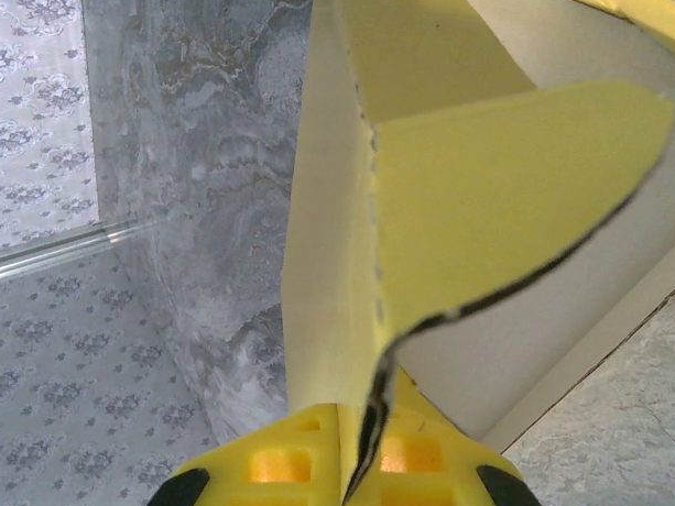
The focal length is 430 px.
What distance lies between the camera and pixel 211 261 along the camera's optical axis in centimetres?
42.5

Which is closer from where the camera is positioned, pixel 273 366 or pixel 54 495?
pixel 273 366

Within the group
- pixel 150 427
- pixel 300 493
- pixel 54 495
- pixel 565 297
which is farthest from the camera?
pixel 150 427

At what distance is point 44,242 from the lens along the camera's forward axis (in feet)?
2.39

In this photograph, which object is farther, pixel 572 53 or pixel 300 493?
pixel 572 53

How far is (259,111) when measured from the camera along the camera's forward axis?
27.4cm

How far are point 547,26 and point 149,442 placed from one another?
73.3cm

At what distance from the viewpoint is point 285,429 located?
0.248ft

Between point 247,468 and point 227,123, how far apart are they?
11.08 inches

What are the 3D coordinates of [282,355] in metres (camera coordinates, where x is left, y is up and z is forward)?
(0.048, -0.090, 0.375)

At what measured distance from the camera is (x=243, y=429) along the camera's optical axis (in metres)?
0.54

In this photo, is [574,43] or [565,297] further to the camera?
[565,297]

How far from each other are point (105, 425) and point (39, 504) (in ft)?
0.39

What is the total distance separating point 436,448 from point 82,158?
71.0cm

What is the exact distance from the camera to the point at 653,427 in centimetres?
15.3

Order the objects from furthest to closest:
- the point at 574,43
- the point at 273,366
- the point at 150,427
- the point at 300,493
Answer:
the point at 150,427, the point at 273,366, the point at 574,43, the point at 300,493

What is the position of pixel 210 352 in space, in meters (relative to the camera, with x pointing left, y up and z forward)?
(0.158, -0.125, 0.535)

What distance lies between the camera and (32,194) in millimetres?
634

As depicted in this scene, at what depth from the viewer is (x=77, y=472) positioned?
1.990 feet

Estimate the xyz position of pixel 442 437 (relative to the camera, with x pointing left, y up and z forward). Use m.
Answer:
(-0.018, -0.031, 0.071)

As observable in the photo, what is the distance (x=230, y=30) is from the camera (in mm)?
267

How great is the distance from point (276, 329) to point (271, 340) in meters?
0.02

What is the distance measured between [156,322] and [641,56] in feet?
2.40
